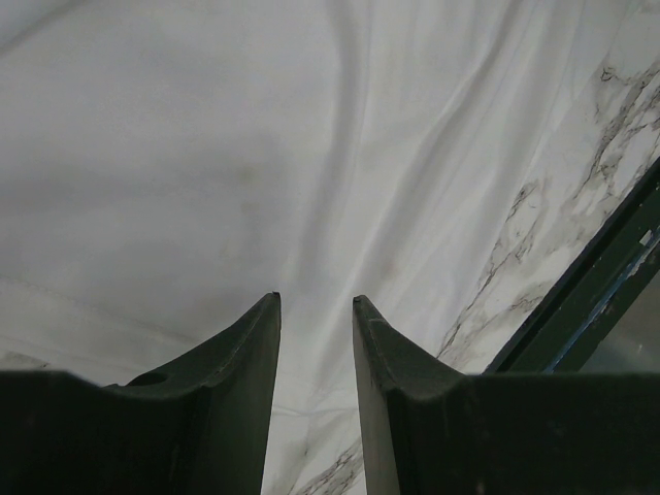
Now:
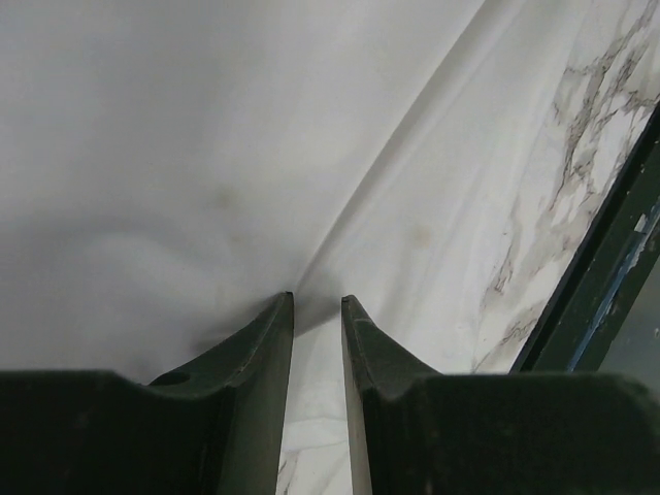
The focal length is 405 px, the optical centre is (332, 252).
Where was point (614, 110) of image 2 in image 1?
[643, 124]
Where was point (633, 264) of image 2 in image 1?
[633, 273]
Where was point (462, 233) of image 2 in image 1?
[501, 195]
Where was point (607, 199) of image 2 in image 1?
[622, 206]
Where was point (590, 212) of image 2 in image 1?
[605, 212]
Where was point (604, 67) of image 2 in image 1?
[643, 83]
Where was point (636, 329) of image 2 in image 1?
[623, 339]
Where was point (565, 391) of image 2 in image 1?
on the gripper
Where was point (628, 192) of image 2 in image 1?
[641, 204]
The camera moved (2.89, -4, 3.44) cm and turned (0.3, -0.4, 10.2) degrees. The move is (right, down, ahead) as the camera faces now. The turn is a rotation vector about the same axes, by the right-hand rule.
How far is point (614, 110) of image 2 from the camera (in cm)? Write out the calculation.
Match in image 1: (643, 124)
Lens distortion: small
With the camera's turn undone = (643, 124) rotated by (-0.3, 0.4, -10.2) degrees = (619, 72)
Disparity in y = 72 - 110 = -38 px
Pixels from centre = 72 - 252 = -180 px
Depth = (focal length * move down - pixels from centre * move ahead) / disparity = (405 * (-4) - (-180) * 3.44) / (-38) = (-1620 - (-619.2)) / (-38) = -1000.8 / (-38) = 26.3 cm
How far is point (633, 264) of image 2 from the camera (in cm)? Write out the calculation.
Match in image 1: (633, 273)
Lens distortion: small
With the camera's turn undone = (633, 273) rotated by (-0.3, 0.4, -10.2) degrees = (637, 221)
Disparity in y = 221 - 264 = -43 px
Pixels from centre = 221 - 252 = -31 px
Depth = (focal length * move down - pixels from centre * move ahead) / disparity = (405 * (-4) - (-31) * 3.44) / (-43) = (-1620 - (-106.64)) / (-43) = -1513.36 / (-43) = 35.2 cm
